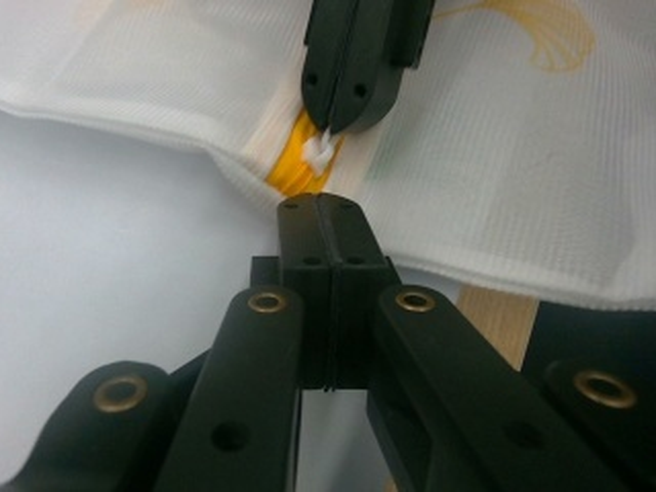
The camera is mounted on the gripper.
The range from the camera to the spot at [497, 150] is 11 cm.
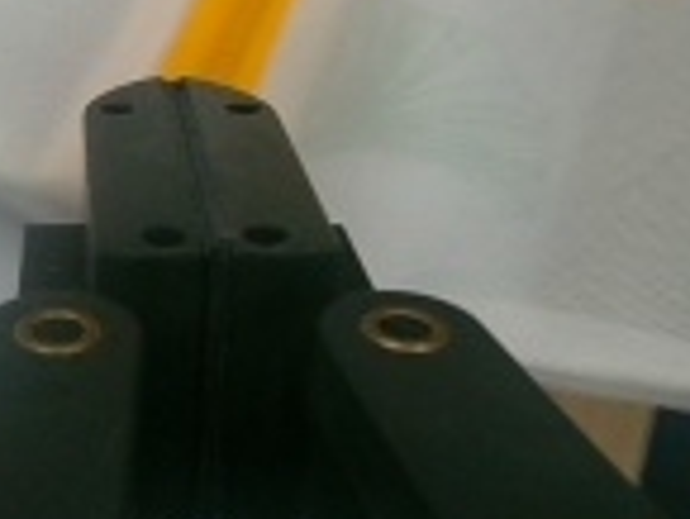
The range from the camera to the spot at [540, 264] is 14 cm.
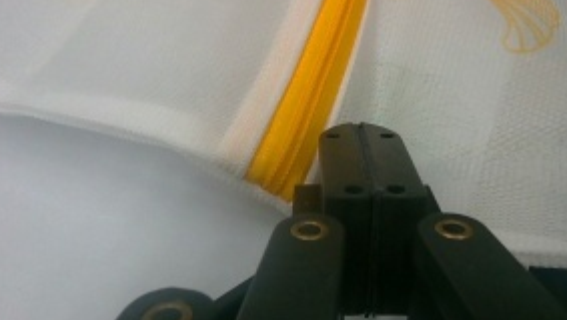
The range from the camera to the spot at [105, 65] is 14 cm.
